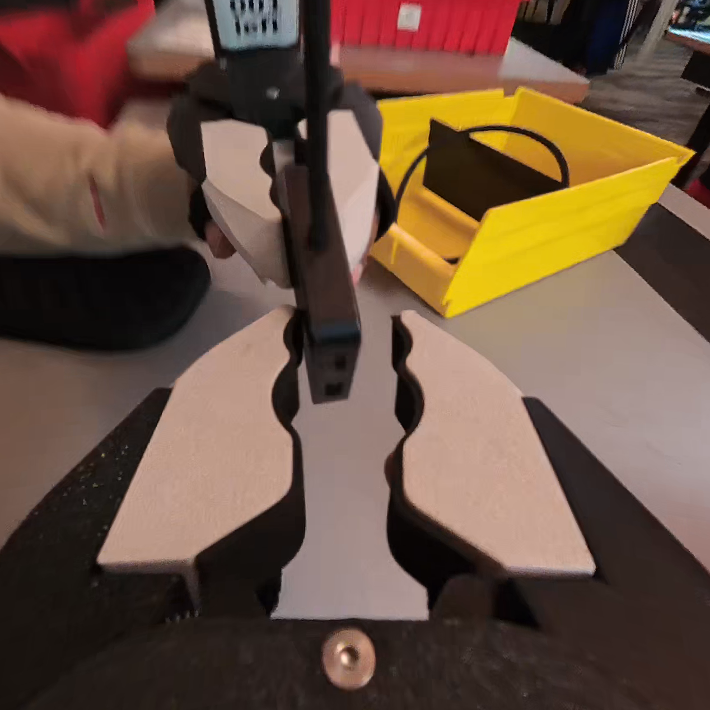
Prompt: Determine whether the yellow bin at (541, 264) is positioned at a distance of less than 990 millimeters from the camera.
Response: yes

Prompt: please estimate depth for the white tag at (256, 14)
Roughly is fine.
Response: Its depth is about 207 millimeters.

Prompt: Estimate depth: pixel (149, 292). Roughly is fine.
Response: 331 millimeters.

